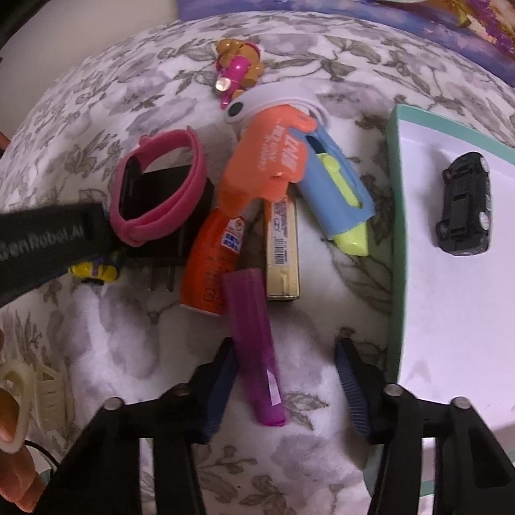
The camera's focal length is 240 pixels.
> How far into the scene is the purple lighter, counting from the camera in centimeters?
10.8
> Let's figure out how wide the purple lighter is. Answer in centimeters.
1.8
